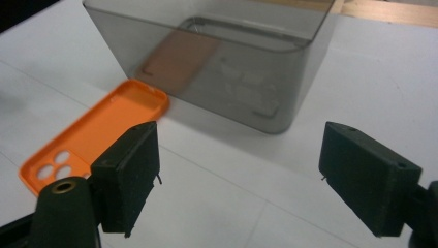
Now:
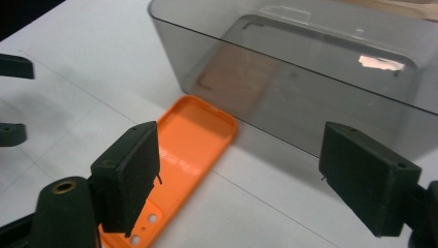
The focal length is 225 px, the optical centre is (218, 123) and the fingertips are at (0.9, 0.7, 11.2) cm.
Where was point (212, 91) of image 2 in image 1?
[153, 76]
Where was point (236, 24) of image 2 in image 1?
[181, 24]
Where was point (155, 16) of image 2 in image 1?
[88, 5]
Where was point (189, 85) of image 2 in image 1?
[133, 72]
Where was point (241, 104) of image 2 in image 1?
[175, 84]
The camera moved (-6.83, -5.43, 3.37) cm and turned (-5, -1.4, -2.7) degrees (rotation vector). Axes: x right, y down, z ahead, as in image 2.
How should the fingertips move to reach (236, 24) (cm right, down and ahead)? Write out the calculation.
Same point in image 1: (181, 24)
Lens distortion: small
Corrected for the turn = (181, 24) rotated by (5, 1.4, 2.7) degrees = (190, -2)
Parallax in x = 190 - 236 = -46 px
Pixels from centre = 190 - 218 = -28 px
Depth = (focal length * move right - pixels from centre * move ahead) / parallax = (225 * (-6.83) - (-28) * 3.37) / (-46) = (-1536.75 - (-94.36)) / (-46) = -1442.39 / (-46) = 31.4 cm
Right of the camera = (x - centre x) * depth / focal length = (236 - 218) * 31.4 / 225 = 2.5 cm
Down from the camera = (y - centre y) * depth / focal length = (24 - 123) * 31.4 / 225 = -13.8 cm
Offset = (right, down, depth) - fingertips = (2.5, -13.8, 31.4) - (0.9, 0.7, 11.2) = (1.6, -14.5, 20.2) cm
Would closing now pinch that exact spot? no
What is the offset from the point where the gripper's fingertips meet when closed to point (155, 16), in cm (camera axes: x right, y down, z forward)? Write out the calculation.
Same point in image 1: (88, 5)
Lens distortion: small
Corrected for the turn = (88, 5) rotated by (5, 1.4, 2.7) degrees = (95, -26)
Parallax in x = 95 - 155 = -60 px
Pixels from centre = 95 - 218 = -123 px
Depth = (focal length * move right - pixels from centre * move ahead) / parallax = (225 * (-6.83) - (-123) * 3.37) / (-60) = (-1536.75 - (-414.51)) / (-60) = -1122.24 / (-60) = 18.7 cm
Right of the camera = (x - centre x) * depth / focal length = (155 - 218) * 18.7 / 225 = -5.2 cm
Down from the camera = (y - centre y) * depth / focal length = (16 - 123) * 18.7 / 225 = -8.9 cm
Offset = (right, down, depth) - fingertips = (-5.2, -8.9, 18.7) - (0.9, 0.7, 11.2) = (-6.1, -9.6, 7.5) cm
Would closing now pinch that exact spot? no
